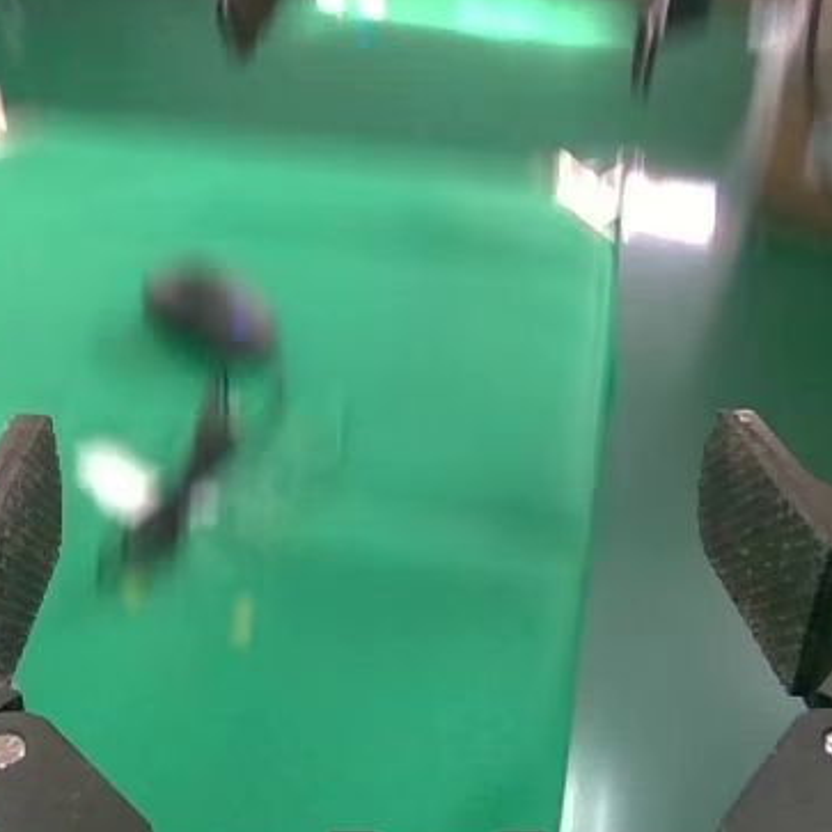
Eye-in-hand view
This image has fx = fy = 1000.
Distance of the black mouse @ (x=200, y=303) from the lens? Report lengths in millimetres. approximately 651 mm
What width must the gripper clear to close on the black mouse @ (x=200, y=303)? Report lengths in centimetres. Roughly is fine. approximately 5 cm
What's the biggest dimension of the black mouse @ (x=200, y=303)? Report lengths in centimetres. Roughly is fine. approximately 9 cm
